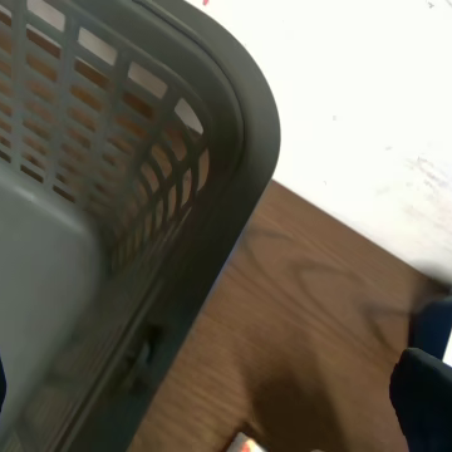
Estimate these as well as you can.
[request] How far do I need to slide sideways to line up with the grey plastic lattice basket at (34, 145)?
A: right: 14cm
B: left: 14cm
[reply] B: left: 14cm
